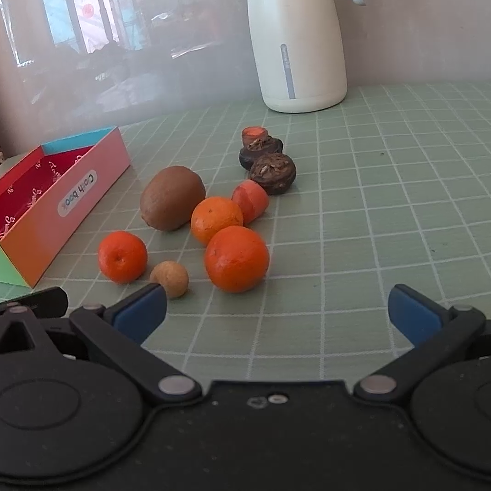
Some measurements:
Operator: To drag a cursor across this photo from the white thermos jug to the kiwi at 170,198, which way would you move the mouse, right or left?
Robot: left
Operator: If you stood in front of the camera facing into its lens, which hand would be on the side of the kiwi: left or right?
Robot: right
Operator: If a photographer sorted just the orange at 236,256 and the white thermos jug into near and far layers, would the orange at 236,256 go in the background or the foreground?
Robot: the foreground
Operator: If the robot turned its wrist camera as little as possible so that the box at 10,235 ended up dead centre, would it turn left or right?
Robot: left
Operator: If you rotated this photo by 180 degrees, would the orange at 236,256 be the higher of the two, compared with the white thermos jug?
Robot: yes
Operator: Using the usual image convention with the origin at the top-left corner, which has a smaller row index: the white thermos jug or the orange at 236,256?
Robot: the white thermos jug
